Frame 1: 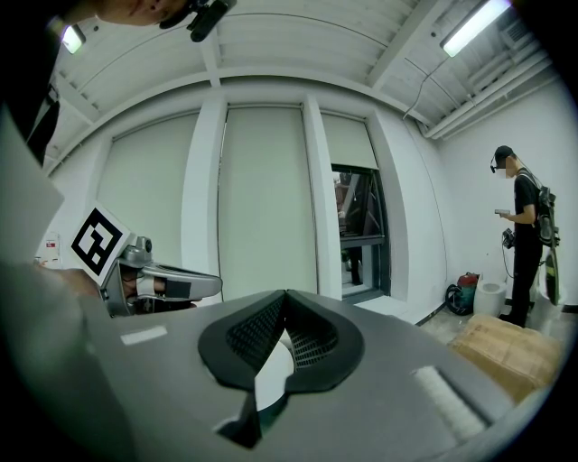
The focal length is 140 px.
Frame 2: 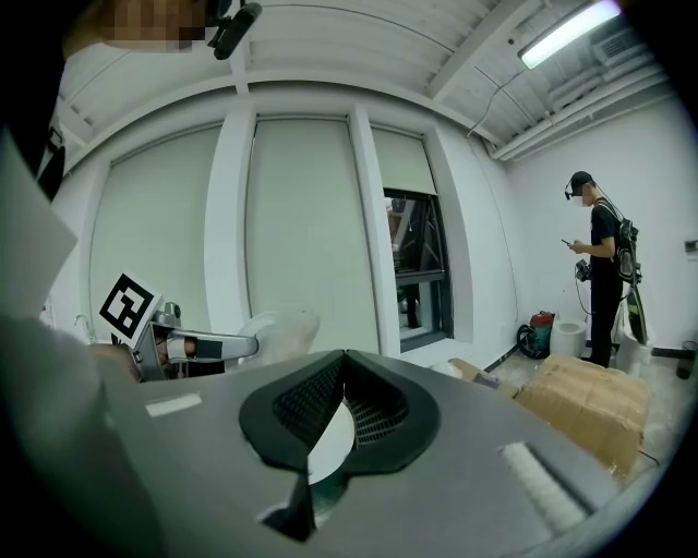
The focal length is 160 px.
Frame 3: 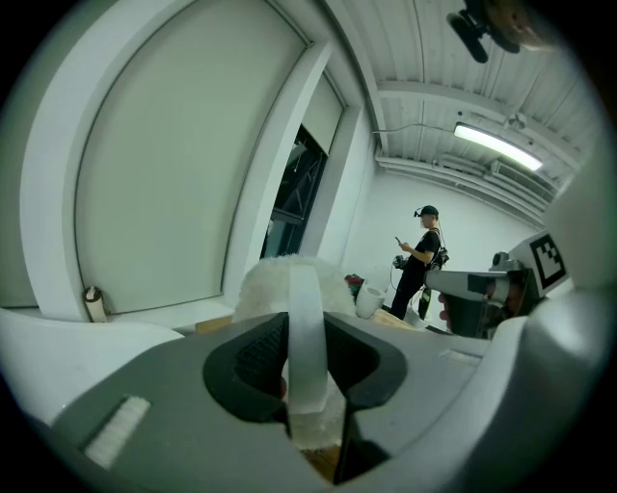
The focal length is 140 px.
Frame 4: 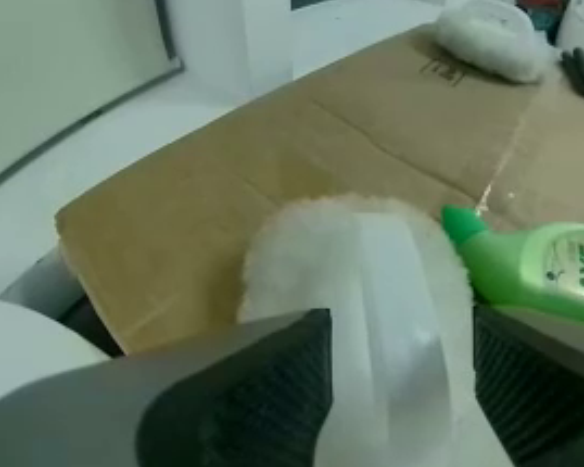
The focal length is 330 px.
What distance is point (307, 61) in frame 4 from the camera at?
Looks like 0.602 meters.
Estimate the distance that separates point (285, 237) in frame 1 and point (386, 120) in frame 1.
~1.874 meters
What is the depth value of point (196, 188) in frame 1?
Its depth is about 0.864 meters.
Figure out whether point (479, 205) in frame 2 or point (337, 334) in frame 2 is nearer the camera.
It's point (337, 334) in frame 2.
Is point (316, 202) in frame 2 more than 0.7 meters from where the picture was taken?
Yes
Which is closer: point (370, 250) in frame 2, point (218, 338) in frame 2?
Pretty sure it's point (218, 338) in frame 2.
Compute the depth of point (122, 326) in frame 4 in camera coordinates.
Maybe 0.205 meters.
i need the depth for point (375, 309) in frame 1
It's roughly 1.031 meters from the lens.
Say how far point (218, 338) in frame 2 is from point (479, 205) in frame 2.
About 2.004 meters, straight-line.
